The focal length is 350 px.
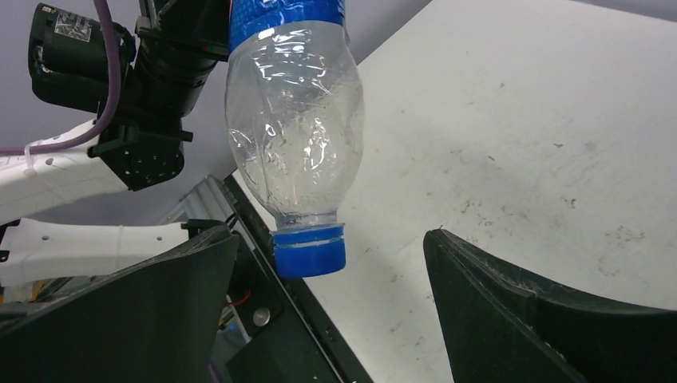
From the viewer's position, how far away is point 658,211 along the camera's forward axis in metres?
0.413

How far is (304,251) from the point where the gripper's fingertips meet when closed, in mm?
18

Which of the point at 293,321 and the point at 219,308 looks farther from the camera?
the point at 293,321

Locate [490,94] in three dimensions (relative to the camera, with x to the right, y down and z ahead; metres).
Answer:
(0.269, -0.168, 0.599)

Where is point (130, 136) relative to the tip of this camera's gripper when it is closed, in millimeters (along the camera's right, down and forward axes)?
(-181, -67, 158)

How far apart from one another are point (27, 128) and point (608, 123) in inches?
34.58

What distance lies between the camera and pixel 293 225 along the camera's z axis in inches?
5.29

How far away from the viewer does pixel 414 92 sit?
67.4 cm

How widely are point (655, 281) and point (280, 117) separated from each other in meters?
0.471

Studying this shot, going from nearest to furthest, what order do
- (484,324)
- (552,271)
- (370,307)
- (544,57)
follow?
(484,324), (552,271), (370,307), (544,57)

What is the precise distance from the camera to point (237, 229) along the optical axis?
26.38 inches

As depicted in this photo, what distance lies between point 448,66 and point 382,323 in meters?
0.494

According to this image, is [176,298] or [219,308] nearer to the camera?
[176,298]

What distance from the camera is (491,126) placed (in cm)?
56.6

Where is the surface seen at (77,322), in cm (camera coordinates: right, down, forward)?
(-4.5, 2.3, 5.9)

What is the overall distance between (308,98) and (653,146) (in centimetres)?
54.1

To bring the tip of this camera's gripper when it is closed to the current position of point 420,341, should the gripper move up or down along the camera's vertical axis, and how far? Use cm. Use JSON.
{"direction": "down", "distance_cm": 17.5}

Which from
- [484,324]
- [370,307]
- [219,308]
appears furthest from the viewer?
[370,307]

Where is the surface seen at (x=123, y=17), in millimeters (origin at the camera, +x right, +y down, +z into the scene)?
(-328, -269, 529)

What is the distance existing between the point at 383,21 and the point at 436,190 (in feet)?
1.563

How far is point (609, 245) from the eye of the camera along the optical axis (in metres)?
0.416

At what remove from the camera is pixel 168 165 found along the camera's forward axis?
0.337 m

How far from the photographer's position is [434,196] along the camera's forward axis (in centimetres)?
54.1

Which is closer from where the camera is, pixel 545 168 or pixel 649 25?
pixel 545 168

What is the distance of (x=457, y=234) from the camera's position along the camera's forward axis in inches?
19.53

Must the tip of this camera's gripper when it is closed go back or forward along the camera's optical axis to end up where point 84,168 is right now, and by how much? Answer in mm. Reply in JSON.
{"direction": "forward", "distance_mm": 168}
